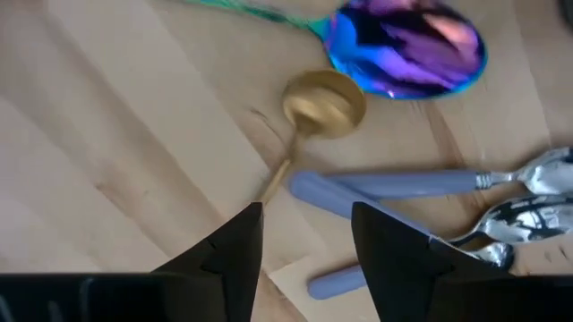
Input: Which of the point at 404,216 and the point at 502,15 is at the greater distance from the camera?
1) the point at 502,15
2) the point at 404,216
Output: 2
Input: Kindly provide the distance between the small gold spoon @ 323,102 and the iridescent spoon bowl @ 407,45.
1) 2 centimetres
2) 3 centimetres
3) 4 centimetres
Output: 3
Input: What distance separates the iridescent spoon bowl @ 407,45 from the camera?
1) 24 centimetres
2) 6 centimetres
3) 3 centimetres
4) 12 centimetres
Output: 4
